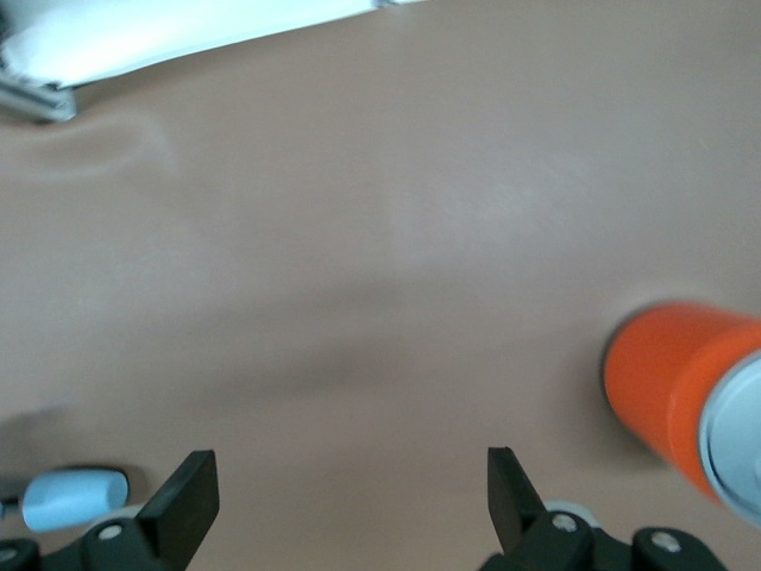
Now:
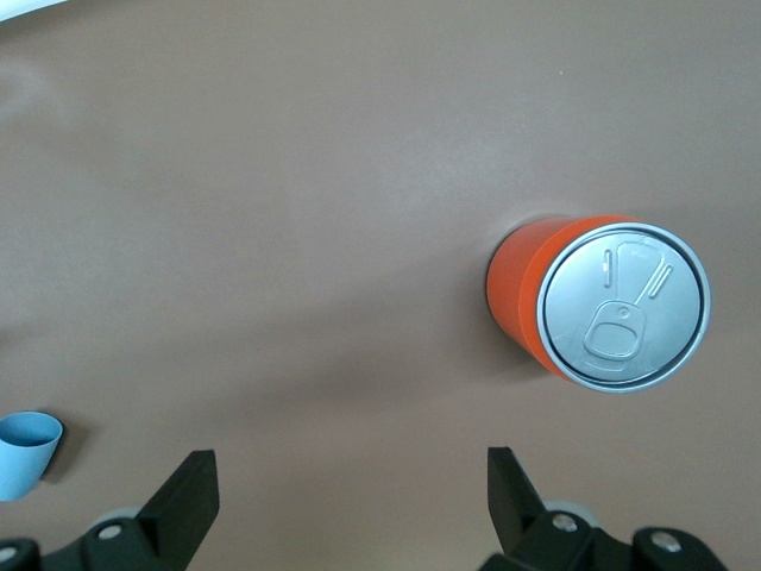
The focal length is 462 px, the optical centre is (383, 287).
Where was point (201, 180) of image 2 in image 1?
[305, 237]
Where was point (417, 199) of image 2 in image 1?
[533, 271]
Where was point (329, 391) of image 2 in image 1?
[422, 465]
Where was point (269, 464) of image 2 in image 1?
[352, 534]
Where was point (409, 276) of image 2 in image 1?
[518, 351]
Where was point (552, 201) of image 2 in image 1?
[682, 282]
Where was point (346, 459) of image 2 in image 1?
[434, 537]
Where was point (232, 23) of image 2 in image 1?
[349, 79]
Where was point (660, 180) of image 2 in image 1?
out of view
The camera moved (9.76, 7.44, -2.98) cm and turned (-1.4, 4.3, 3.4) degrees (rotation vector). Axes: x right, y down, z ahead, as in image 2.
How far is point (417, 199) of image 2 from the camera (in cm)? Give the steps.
Same point in image 1: (533, 271)
Lens distortion: small
Without the rotation = (533, 271) rotated by (1.4, -4.3, -3.4) degrees = (494, 252)
Disparity in x = 494 - 417 = 77 px
Pixels from centre = 494 - 383 = 111 px
Depth = (focal length * move right - pixels from centre * move ahead) / disparity = (462 * 9.76 - 111 * (-2.98)) / 77 = (4509.12 - (-330.78)) / 77 = 4839.9 / 77 = 62.9 cm
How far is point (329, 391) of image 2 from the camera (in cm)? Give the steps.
Same point in image 1: (422, 465)
Lens distortion: small
Without the rotation = (422, 465) rotated by (1.4, -4.3, -3.4) degrees = (397, 450)
Disparity in x = 397 - 329 = 68 px
Pixels from centre = 397 - 383 = 14 px
Depth = (focal length * move right - pixels from centre * move ahead) / disparity = (462 * 9.76 - 14 * (-2.98)) / 68 = (4509.12 - (-41.72)) / 68 = 4550.84 / 68 = 66.9 cm
